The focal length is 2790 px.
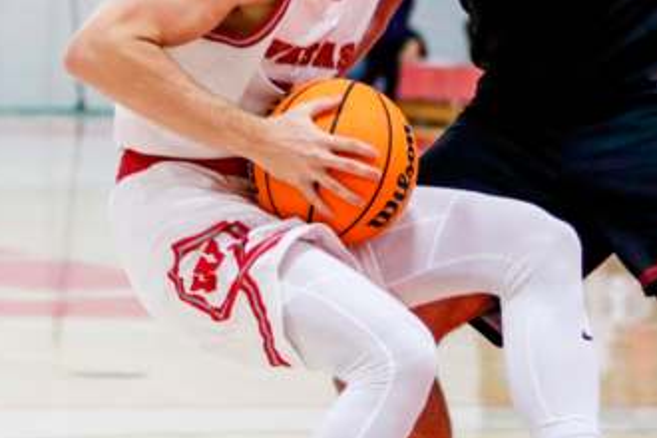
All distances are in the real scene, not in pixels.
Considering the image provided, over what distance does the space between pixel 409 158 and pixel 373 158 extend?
0.34ft

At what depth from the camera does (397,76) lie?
77.3 ft

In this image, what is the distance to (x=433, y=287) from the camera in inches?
176

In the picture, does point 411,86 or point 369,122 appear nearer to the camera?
point 369,122

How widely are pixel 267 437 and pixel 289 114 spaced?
2686mm

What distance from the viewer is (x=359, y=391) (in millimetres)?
4099

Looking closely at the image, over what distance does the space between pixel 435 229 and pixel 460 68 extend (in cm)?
1811

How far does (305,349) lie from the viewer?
418 centimetres

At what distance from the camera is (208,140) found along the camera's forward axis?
4173 millimetres

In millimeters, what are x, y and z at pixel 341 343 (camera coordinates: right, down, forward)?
(19, 183, 4106)

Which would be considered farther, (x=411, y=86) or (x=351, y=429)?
(x=411, y=86)

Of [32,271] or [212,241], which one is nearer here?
[212,241]

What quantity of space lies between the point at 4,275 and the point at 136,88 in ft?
20.9

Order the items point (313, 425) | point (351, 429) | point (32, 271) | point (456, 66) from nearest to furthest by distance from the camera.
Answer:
point (351, 429) < point (313, 425) < point (32, 271) < point (456, 66)

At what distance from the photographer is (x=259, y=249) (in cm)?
420

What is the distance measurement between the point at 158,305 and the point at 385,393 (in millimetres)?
514

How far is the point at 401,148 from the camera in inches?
168

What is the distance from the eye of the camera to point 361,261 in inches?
174

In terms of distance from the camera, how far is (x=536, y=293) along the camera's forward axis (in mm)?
4340

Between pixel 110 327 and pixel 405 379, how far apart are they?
16.3ft

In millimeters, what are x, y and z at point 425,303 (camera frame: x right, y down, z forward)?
(157, 137, 4527)

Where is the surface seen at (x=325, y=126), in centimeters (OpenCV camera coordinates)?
(0, -14, 423)

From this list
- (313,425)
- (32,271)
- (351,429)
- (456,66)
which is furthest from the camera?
(456,66)
